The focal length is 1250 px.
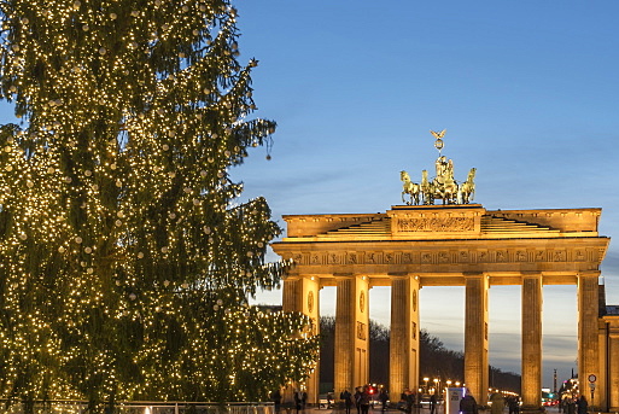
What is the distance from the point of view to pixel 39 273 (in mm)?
28965

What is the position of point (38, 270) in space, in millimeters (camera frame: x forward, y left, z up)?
(28820, 6111, -1428)

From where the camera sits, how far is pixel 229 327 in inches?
1160

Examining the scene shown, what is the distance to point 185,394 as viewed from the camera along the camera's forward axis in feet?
96.2

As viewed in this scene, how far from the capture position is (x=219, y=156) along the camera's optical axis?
30.1m

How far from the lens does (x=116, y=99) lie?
29505 mm

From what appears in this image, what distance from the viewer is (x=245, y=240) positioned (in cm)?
2999

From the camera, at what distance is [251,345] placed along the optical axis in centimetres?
2975

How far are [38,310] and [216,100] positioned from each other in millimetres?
6561

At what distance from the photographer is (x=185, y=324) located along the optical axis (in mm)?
28679

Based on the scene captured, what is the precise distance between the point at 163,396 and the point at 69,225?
4.47m

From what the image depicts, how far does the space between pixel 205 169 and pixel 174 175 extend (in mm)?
1161

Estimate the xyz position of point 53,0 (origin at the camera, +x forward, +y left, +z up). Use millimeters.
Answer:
(29444, 5961, 4821)

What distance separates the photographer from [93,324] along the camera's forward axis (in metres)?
28.0

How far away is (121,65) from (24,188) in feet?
11.8

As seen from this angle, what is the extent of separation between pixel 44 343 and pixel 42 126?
5.17 metres

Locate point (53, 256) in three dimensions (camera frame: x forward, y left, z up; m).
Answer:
(28.81, 5.76, -1.10)

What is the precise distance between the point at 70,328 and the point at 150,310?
69.7 inches
